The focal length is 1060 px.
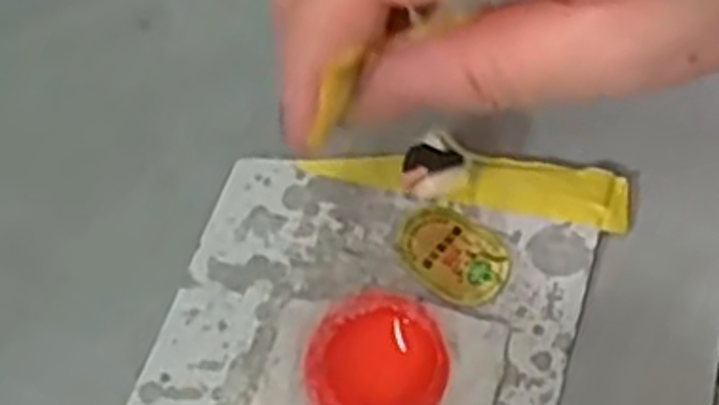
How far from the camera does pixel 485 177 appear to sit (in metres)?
0.252

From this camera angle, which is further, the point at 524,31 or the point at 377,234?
the point at 377,234

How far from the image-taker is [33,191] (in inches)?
10.41

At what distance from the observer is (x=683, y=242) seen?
0.819 ft

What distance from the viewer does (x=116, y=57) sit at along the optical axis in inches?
11.07

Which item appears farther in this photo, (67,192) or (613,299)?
(67,192)

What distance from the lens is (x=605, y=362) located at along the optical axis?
0.233 m

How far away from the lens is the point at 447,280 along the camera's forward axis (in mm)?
242

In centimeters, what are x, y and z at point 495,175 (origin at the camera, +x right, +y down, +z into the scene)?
(3.3, -0.6, 25.2)

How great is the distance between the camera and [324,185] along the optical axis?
25.6cm

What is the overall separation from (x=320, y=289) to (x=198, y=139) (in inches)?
2.07

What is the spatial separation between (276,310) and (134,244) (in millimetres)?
39

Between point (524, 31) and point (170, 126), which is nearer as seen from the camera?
point (524, 31)

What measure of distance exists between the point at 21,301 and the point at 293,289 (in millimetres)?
63

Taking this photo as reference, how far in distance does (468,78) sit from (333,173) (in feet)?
0.187

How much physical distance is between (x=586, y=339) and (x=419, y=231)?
4.6 cm

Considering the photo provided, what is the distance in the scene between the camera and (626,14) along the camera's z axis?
0.196 m

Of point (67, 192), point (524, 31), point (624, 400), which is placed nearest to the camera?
point (524, 31)

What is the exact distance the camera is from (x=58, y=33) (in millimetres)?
286

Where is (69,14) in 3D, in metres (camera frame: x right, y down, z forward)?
(-0.078, -0.051, 0.289)

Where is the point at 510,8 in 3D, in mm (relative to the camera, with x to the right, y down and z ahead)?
(30, -38, 207)

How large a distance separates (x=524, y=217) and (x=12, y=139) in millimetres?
129

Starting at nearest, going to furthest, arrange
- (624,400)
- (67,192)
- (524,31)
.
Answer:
(524,31), (624,400), (67,192)
